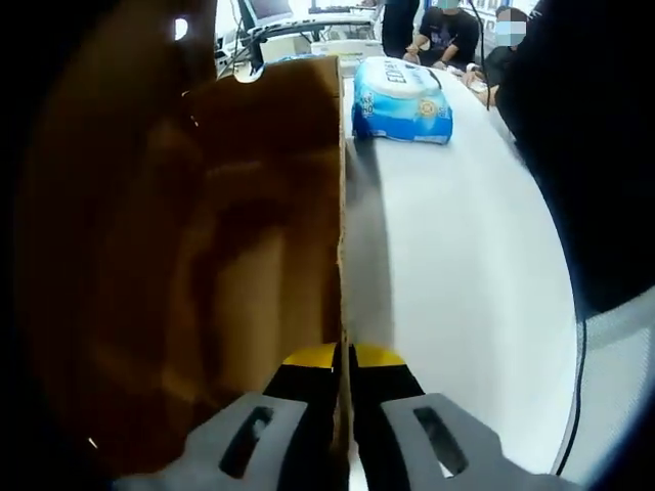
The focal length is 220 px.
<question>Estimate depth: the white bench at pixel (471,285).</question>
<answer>~13.3 cm</answer>
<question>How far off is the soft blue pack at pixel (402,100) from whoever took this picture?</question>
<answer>~15.4 cm</answer>
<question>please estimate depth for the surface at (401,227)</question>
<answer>~15.4 cm</answer>
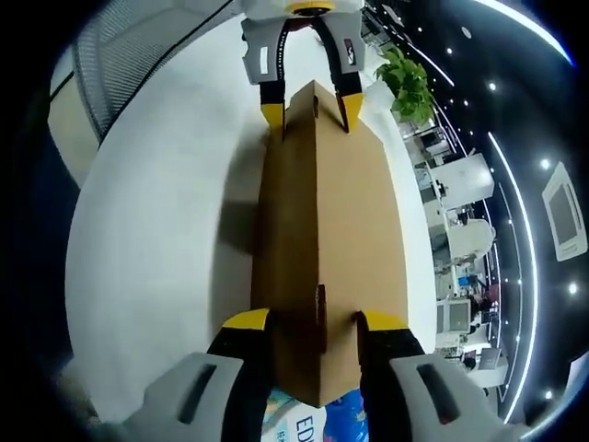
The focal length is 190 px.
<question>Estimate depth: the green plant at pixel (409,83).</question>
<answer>~54.9 cm</answer>
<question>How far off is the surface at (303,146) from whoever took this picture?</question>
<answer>~14.8 cm</answer>
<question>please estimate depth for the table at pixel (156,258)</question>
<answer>~11.3 cm</answer>
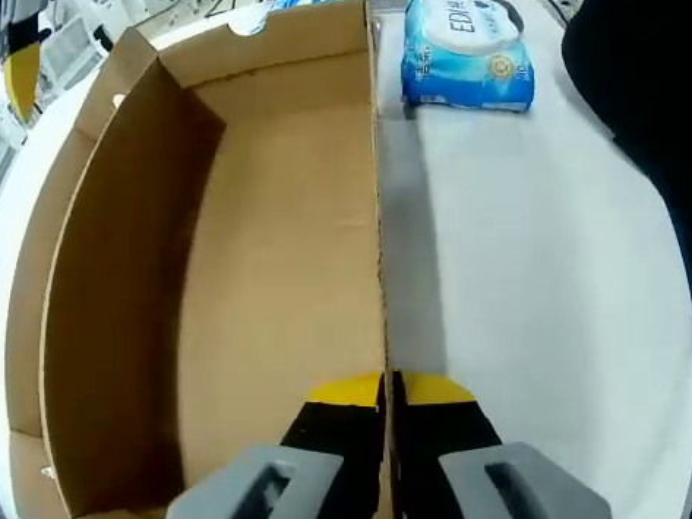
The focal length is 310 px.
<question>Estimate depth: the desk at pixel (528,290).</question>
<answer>~15.1 cm</answer>
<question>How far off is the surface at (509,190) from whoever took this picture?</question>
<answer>~17.3 cm</answer>
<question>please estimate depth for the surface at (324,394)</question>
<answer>~9.2 cm</answer>
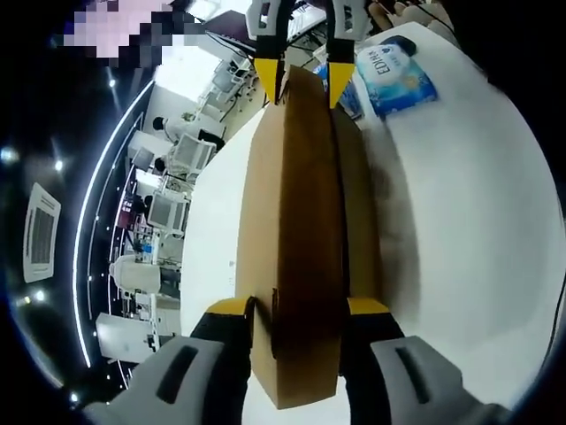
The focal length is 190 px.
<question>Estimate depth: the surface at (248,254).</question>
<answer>~14.9 cm</answer>
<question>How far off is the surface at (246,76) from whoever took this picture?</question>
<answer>~298.3 cm</answer>
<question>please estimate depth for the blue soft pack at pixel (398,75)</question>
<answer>~15.7 cm</answer>
